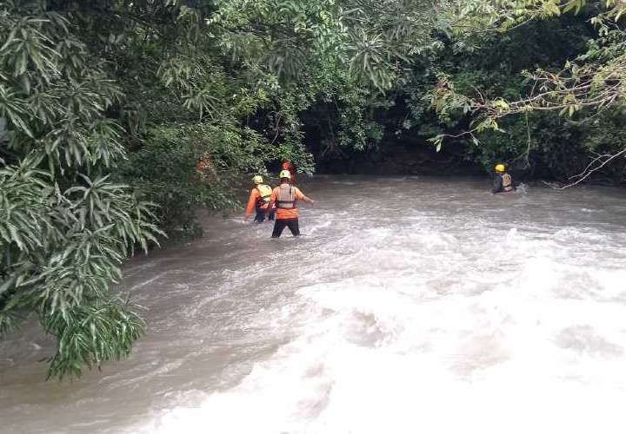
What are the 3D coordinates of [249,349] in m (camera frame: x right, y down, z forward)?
(-0.69, 1.43, 7.59)

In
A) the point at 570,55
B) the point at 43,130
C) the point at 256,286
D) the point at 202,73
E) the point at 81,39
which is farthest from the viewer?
the point at 570,55

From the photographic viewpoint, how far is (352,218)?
15602mm

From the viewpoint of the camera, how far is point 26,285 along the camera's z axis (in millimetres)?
5465

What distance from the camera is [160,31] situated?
7.86 meters

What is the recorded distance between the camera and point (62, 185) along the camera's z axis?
21.3 feet

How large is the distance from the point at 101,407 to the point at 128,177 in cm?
445

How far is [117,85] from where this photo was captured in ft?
23.3

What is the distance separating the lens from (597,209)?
622 inches

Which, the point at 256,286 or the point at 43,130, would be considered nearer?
the point at 43,130

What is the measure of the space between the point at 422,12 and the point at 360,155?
15.2 metres

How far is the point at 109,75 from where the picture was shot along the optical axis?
7.08 metres

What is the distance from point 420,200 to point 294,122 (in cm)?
403

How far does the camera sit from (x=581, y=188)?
61.4ft

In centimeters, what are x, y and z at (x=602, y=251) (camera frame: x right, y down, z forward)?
(483, 57, 1169)

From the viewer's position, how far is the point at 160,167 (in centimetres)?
1102

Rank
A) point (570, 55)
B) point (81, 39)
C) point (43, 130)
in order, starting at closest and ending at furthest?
point (43, 130), point (81, 39), point (570, 55)

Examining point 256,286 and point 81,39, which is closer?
point 81,39

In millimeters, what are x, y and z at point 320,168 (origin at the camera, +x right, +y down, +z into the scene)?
(244, -1592, 23156)

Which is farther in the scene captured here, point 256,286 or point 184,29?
point 256,286

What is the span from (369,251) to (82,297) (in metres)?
6.98

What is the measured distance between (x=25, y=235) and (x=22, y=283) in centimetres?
43

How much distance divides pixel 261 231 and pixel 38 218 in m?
9.03
